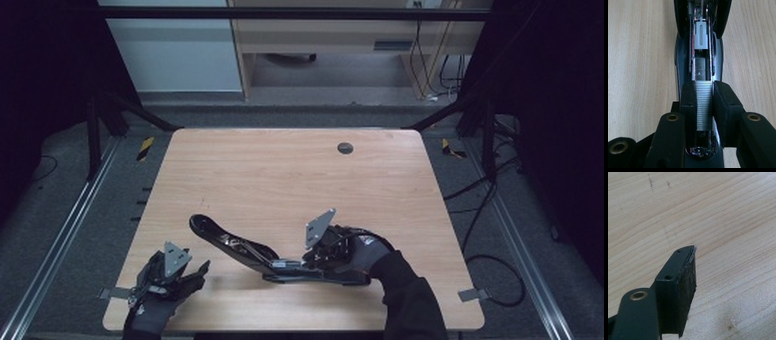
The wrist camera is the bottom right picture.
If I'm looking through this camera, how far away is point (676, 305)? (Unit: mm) Its depth is about 77 mm.
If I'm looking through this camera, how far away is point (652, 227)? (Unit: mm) Its depth is about 212 mm.
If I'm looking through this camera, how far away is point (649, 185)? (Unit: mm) Its depth is about 251 mm.
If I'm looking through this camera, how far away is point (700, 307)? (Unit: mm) Its depth is about 153 mm.
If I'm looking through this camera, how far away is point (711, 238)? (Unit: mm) Its depth is about 182 mm.
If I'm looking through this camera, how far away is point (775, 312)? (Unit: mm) Its depth is about 132 mm.
